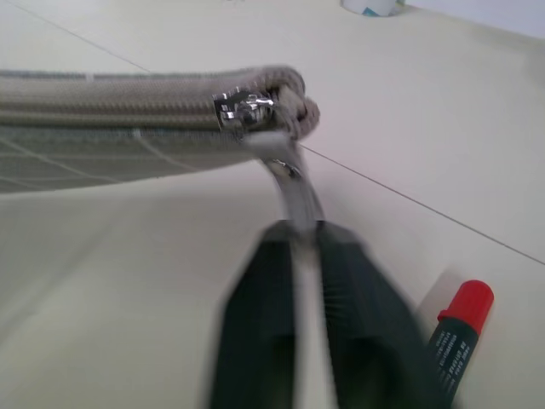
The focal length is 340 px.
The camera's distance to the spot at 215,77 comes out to 81 millimeters.
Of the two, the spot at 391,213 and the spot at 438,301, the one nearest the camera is the spot at 438,301.
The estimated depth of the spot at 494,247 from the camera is 207 millimeters.
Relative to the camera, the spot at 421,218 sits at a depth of 219 millimeters.
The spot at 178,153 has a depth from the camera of 88 millimeters.
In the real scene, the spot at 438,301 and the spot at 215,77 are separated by 167 millimeters, point to point.
